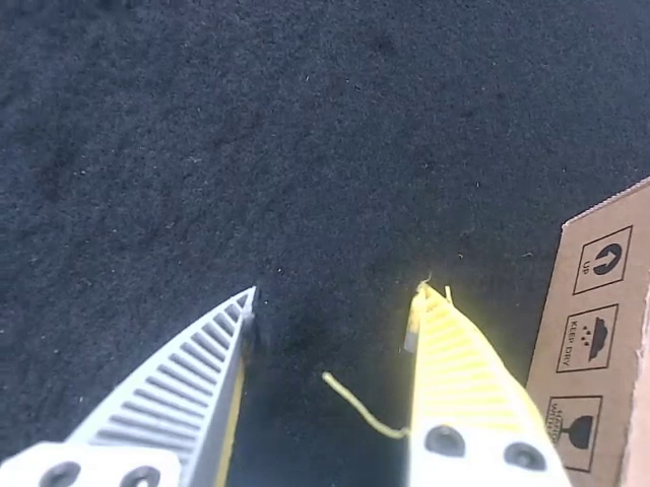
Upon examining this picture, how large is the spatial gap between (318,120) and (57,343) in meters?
0.128

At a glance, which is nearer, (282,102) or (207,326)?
(207,326)

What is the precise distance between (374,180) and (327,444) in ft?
0.334

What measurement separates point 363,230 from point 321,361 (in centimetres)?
5.3

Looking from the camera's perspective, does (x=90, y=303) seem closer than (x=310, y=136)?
Yes

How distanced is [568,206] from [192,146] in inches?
6.41

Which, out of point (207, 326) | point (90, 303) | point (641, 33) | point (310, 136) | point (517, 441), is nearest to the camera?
point (517, 441)

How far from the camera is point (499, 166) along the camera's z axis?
20.6 cm

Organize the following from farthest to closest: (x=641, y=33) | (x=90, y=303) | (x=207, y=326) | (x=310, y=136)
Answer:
1. (x=641, y=33)
2. (x=310, y=136)
3. (x=90, y=303)
4. (x=207, y=326)

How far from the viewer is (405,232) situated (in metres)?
0.185

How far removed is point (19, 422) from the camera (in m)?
0.137

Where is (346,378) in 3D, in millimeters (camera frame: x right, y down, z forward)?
(12, 49, 160)

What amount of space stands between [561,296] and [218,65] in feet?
0.544

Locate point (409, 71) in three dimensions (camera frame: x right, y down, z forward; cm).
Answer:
(4.5, -7.8, 21.6)

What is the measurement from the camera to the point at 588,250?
172 millimetres

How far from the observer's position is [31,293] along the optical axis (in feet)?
0.494

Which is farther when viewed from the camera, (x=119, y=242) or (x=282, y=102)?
(x=282, y=102)

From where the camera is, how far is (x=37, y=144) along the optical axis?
0.169 m

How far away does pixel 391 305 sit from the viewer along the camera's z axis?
0.172 metres

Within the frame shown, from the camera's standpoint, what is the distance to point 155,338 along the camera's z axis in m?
0.153

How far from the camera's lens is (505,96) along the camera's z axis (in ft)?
0.727

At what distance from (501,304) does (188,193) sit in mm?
128

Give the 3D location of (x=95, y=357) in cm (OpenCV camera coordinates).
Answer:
(-6.9, 3.8, 14.7)
